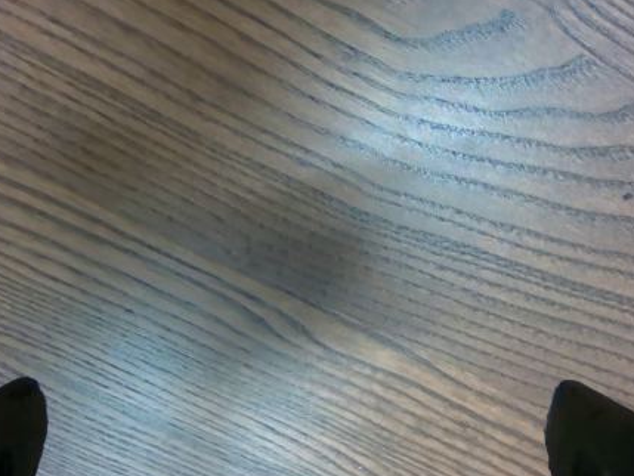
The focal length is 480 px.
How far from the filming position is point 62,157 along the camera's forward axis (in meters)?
0.162

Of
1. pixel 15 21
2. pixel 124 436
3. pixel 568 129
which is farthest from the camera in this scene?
pixel 124 436

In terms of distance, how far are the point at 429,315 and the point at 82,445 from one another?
0.152m

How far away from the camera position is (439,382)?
0.194 m

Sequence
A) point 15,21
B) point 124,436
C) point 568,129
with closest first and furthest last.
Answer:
point 15,21 → point 568,129 → point 124,436

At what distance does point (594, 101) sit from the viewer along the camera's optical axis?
0.169 meters

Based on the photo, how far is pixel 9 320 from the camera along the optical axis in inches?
6.95

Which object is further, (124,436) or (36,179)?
(124,436)

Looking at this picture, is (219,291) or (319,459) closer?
(219,291)

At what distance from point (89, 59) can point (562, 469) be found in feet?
0.558

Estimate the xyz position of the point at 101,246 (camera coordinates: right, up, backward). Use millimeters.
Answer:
(-79, -3, -171)

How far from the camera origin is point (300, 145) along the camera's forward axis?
6.55 inches

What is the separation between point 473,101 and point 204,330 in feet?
0.419

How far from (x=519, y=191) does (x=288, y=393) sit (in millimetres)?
116

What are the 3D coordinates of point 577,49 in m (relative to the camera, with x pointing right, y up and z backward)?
(0.087, 0.063, -0.164)

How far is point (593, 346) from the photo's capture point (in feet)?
0.637

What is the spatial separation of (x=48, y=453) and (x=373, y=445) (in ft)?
0.471

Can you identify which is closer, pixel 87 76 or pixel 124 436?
pixel 87 76

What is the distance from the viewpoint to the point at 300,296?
0.181m

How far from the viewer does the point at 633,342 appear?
0.638ft

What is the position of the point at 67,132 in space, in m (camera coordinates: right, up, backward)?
(-0.086, 0.036, -0.160)

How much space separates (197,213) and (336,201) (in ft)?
0.164

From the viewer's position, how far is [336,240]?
0.176 m
